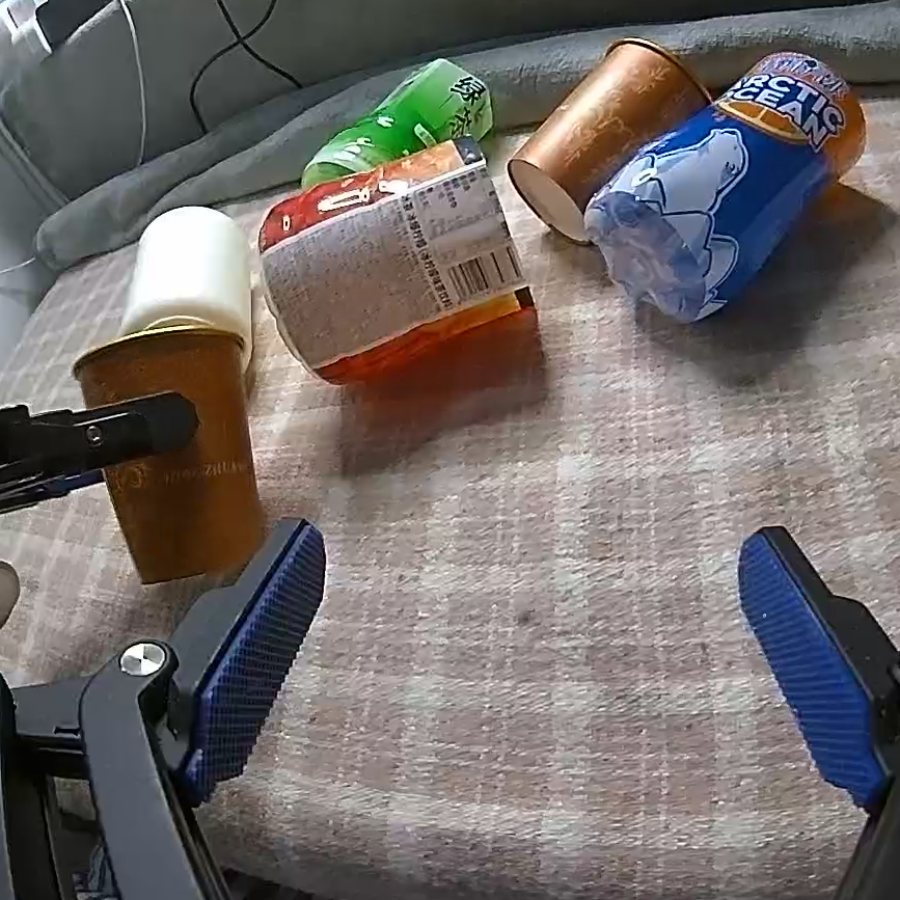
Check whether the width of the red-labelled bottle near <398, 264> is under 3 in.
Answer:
Nope
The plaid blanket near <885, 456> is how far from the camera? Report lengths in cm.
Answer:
Approx. 18.4 cm
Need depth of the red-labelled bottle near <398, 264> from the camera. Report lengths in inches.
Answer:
Approx. 9.0 in
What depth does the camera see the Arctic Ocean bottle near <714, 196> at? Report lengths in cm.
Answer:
Approx. 20.7 cm
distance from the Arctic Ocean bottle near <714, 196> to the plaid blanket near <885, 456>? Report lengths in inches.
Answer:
Approx. 4.1 in
